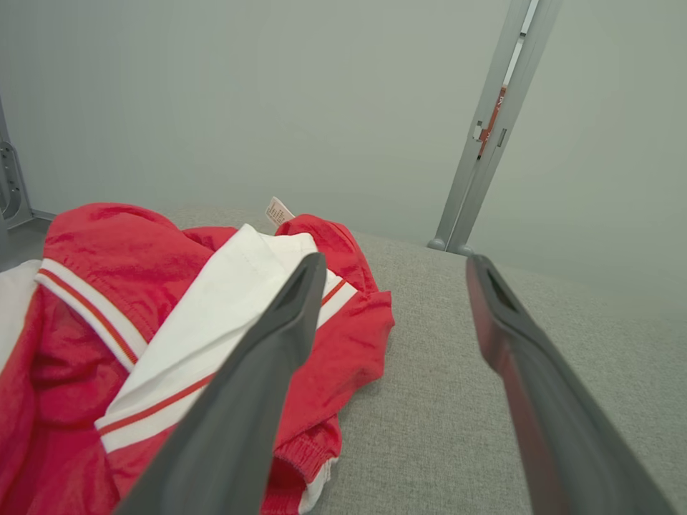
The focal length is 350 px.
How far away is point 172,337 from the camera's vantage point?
0.191 m

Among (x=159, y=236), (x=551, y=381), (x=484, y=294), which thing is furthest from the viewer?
(x=159, y=236)

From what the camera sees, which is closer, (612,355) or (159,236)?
(159,236)

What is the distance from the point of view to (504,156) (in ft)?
2.147

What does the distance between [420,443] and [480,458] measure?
40 mm

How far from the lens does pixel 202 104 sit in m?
0.718

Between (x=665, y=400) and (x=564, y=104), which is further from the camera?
(x=564, y=104)

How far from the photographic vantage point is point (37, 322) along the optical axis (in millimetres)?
220

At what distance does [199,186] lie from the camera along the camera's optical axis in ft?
2.660

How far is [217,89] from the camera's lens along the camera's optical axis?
2.293 feet

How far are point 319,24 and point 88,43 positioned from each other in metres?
0.463

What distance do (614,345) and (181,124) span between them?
0.827m

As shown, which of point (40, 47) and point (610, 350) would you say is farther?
point (40, 47)

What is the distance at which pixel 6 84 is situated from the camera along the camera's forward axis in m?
0.771

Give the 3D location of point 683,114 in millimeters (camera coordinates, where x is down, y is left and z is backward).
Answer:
(-266, -629, -552)

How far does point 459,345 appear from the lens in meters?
0.297

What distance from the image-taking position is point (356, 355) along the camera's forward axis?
229 millimetres

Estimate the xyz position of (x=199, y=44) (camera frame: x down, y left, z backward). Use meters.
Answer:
(-0.399, 0.269, -0.664)

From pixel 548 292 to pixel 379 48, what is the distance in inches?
19.78

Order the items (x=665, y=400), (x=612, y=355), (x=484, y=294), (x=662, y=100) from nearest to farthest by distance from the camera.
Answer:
(x=484, y=294) < (x=665, y=400) < (x=612, y=355) < (x=662, y=100)

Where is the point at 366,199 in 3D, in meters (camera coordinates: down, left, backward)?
(-0.125, -0.050, -0.755)

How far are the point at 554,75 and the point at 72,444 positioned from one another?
76.9 cm

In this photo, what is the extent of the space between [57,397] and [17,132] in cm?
91.5
